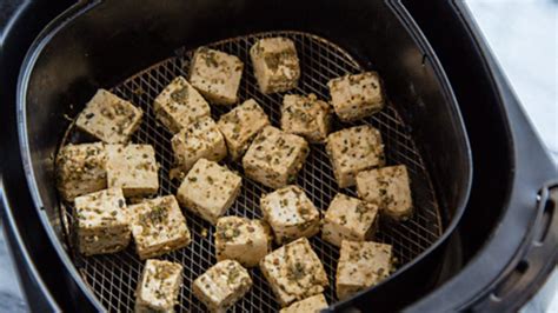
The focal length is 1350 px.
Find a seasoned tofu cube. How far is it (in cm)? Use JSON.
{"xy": [294, 272], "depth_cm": 61.7}
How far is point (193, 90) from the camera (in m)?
0.662
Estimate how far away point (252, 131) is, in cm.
65.5
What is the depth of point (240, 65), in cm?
67.2
